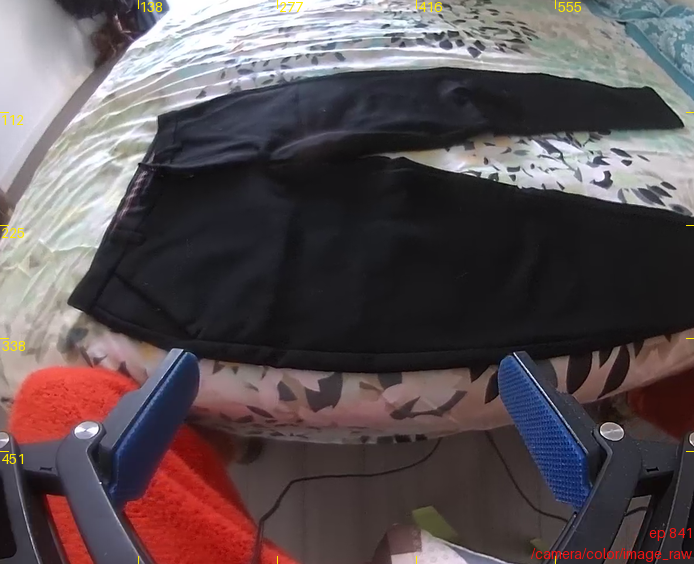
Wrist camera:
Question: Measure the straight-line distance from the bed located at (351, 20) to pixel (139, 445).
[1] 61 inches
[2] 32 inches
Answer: 2

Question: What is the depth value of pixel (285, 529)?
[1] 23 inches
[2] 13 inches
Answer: 1

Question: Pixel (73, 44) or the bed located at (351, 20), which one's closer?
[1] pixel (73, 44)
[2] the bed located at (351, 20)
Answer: 2

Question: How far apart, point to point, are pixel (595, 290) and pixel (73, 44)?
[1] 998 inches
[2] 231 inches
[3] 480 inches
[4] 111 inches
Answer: 4

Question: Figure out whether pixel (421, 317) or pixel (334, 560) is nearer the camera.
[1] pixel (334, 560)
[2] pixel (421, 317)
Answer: 2

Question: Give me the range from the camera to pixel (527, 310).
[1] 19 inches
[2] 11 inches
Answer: 2

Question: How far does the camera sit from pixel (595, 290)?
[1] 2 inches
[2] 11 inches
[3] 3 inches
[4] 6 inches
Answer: 2

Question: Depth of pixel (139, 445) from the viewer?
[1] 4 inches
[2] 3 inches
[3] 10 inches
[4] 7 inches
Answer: 2

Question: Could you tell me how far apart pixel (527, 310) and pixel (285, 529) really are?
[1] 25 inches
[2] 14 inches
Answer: 1

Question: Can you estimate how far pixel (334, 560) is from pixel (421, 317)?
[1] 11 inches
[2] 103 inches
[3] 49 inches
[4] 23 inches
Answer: 4

